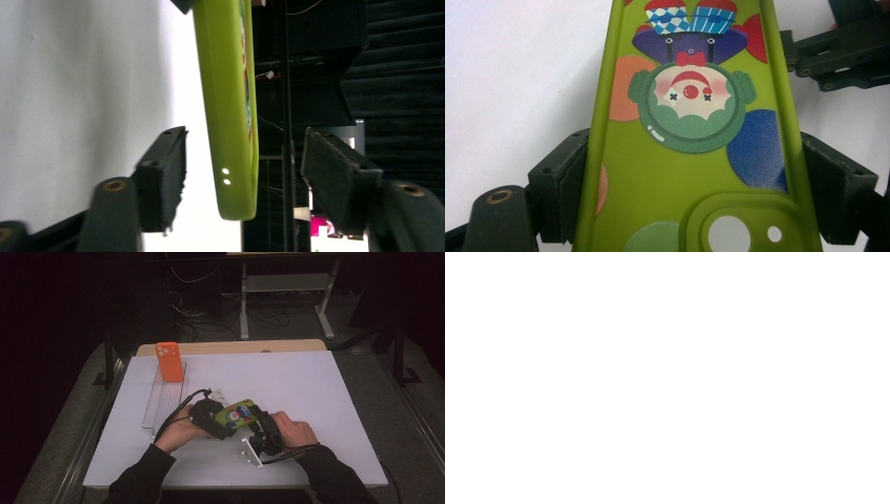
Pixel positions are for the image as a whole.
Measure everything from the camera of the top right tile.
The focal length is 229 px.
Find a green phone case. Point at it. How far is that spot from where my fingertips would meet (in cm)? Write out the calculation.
Where the fingertips would meet: pixel (687, 141), depth ≈ 11.4 cm
Green phone case: pixel (692, 158), depth ≈ 7.3 cm
Forward = object depth - fingertip depth = 7.3 - 11.4 = -4.1 cm
Right of the fingertips ≈ -0.2 cm
Down from the fingertips ≈ 0.3 cm
Distance = sqrt(forward^2 + right^2 + down^2) = sqrt((-4.1)^2 + (-0.2)^2 + 0.3^2) = 4.1 cm
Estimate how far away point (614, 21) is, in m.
0.090
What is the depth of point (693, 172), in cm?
7.1
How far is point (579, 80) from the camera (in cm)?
18.2
